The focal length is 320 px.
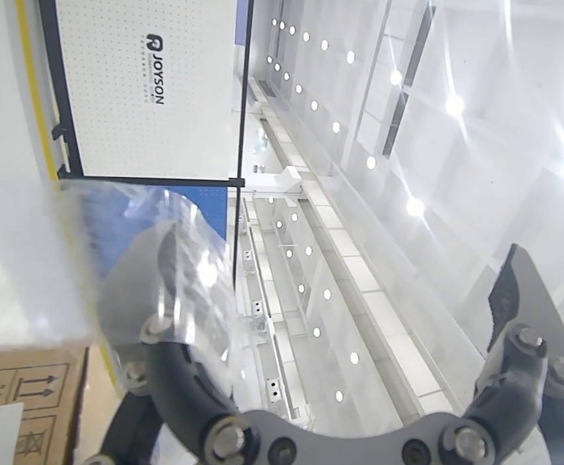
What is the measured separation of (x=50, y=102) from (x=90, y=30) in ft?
1.688

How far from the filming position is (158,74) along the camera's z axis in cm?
212.7

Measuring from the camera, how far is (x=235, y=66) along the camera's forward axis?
2167 millimetres

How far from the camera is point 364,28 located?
8064mm

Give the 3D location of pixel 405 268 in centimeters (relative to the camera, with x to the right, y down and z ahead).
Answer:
(275.7, 81.7, 683.8)

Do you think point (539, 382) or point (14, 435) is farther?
point (14, 435)

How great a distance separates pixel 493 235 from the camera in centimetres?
504.0

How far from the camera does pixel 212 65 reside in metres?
2.140

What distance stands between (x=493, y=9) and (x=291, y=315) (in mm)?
8437

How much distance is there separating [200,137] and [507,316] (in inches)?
98.11

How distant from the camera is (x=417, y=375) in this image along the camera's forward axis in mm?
5842

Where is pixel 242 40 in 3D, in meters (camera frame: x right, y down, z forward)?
(-0.258, -1.239, 2.100)

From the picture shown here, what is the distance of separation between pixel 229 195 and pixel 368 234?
19.223 ft

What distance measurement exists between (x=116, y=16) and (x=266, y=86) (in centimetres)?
1184.9

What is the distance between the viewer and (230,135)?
241.1cm

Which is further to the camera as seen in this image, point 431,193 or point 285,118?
point 285,118

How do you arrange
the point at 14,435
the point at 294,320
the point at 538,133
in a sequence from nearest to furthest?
the point at 14,435 < the point at 538,133 < the point at 294,320

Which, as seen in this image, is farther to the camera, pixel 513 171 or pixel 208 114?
pixel 513 171

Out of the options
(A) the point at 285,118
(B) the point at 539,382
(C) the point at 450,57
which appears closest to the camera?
(B) the point at 539,382

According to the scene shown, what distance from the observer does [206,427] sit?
2.71 inches

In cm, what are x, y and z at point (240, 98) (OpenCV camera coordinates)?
(-28.9, -93.2, 228.5)

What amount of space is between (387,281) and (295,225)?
3.865 metres

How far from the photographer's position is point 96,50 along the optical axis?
2013 millimetres
